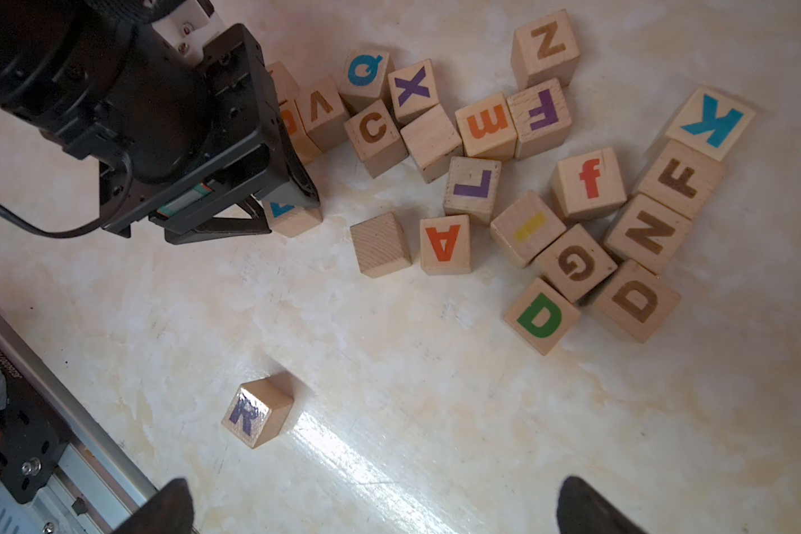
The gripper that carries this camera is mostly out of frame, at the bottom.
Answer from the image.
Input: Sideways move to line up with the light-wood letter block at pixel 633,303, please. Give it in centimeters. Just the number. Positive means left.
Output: -13.6
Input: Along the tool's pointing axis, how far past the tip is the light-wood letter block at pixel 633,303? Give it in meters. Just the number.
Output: 0.110
